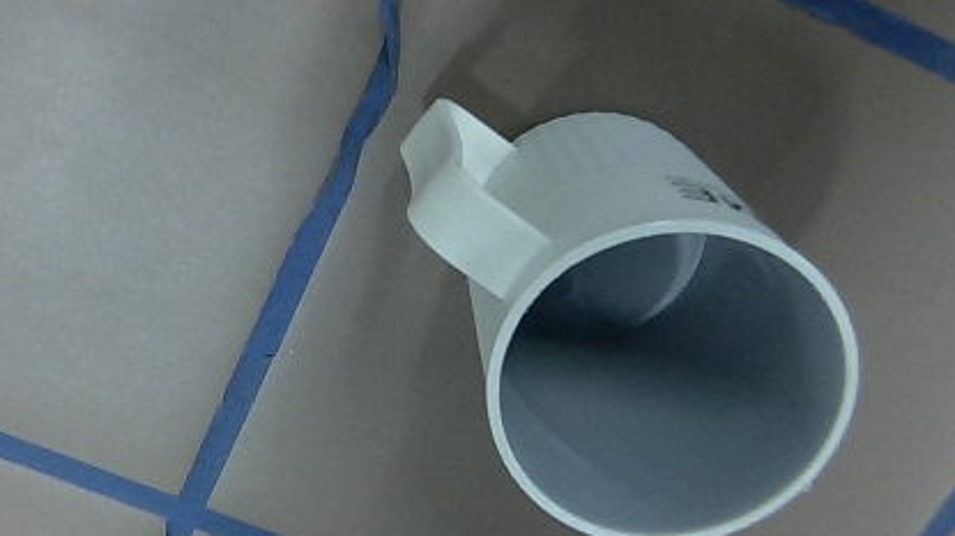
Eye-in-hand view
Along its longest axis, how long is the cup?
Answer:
4.7 inches
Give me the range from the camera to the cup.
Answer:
12.4 inches
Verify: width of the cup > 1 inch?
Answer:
yes
